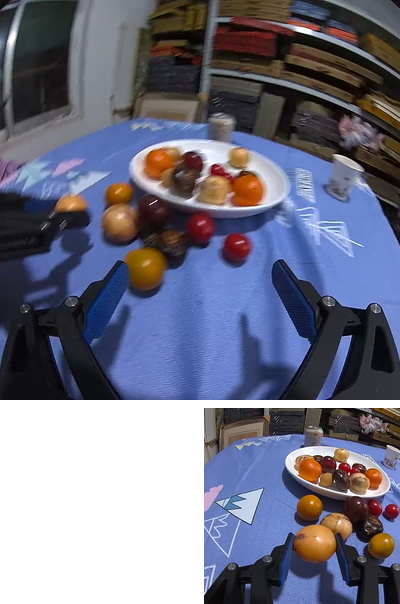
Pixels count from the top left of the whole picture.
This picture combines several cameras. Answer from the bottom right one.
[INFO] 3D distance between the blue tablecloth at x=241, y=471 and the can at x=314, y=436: 0.26m
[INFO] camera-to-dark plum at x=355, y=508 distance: 0.16m
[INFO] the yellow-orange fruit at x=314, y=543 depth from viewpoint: 0.10m
